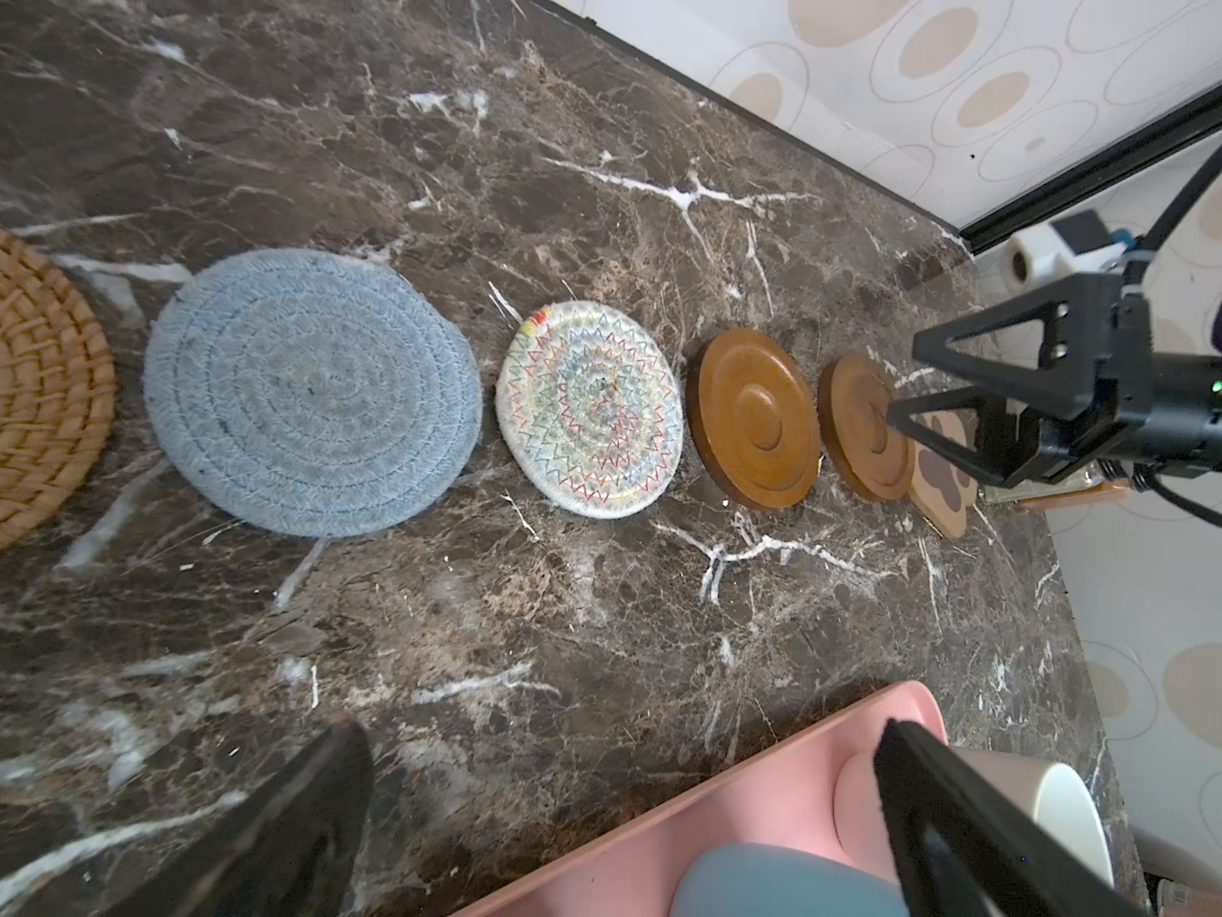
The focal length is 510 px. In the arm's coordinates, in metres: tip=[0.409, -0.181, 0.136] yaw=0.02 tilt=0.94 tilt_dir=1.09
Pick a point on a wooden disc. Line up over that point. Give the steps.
Wooden disc: pixel (751, 409)
Going straight down, the gripper lands at: (436, 701)
Error right in the picture ≈ 0.172 m
Error up in the picture ≈ 0.149 m
Picture right, in the arm's axes = (cos(yaw), sin(yaw)) = (cos(0.02), sin(0.02)) = (1.000, 0.020)
Picture up, in the arm's axes = (-sin(yaw), cos(yaw)) = (-0.020, 1.000)
Move = error right × picture right + error up × picture up = 0.172 × (1.000, 0.020) + 0.149 × (-0.020, 1.000) = (0.169, 0.152) m
Target = tip + move = (0.409, -0.181) + (0.169, 0.152) = (0.578, -0.029) m
Distance to move = √(0.169² + 0.152²) = 0.227 m
Lined up to begin with (within 0.02 m)? 0.227 ≥ 0.02, so no
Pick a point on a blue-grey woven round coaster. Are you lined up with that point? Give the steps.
Blue-grey woven round coaster: pixel (308, 374)
Going straight down, the gripper lands at: (436, 701)
Error right in the picture ≈ -0.060 m
Error up in the picture ≈ 0.106 m
Picture right, in the arm's axes = (cos(yaw), sin(yaw)) = (cos(0.02), sin(0.02)) = (1.000, 0.020)
Picture up, in the arm's axes = (-sin(yaw), cos(yaw)) = (-0.020, 1.000)
Move = error right × picture right + error up × picture up = -0.060 × (1.000, 0.020) + 0.106 × (-0.020, 1.000) = (-0.062, 0.105) m
Target = tip + move = (0.409, -0.181) + (-0.062, 0.105) = (0.347, -0.076) m
Distance to move = √((-0.062)² + 0.105²) = 0.122 m
Lined up (within 0.02 m)? 0.122 ≥ 0.02, so no
